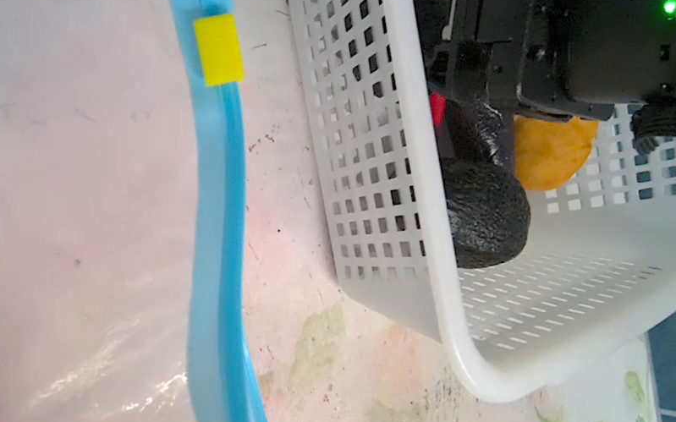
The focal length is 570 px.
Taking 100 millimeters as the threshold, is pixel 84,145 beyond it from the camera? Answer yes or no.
Yes
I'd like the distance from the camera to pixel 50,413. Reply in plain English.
The estimated depth of pixel 50,413 from the camera is 212 millimeters.
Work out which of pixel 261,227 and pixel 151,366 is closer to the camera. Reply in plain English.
Of pixel 261,227 and pixel 151,366, the lower depth value goes to pixel 151,366.
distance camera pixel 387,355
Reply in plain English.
From where the picture was taken, pixel 387,355 is about 337 millimeters away.
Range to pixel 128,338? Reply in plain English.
The camera's distance to pixel 128,338 comes out to 236 millimeters.
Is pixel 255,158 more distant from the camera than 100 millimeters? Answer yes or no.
Yes
